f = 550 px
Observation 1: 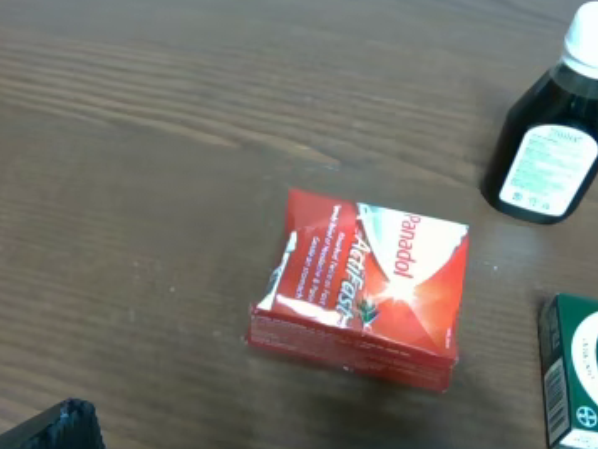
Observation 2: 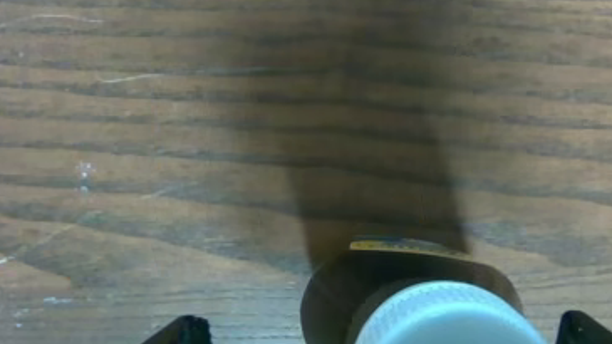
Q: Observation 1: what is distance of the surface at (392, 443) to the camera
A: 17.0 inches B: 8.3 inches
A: B
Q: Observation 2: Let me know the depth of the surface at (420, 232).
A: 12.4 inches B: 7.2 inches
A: B
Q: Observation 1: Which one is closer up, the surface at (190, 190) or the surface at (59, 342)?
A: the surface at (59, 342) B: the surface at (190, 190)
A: A
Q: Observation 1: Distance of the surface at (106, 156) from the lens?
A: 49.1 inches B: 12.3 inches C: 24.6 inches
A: B
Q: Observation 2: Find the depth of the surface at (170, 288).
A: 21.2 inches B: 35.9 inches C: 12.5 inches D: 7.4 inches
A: D
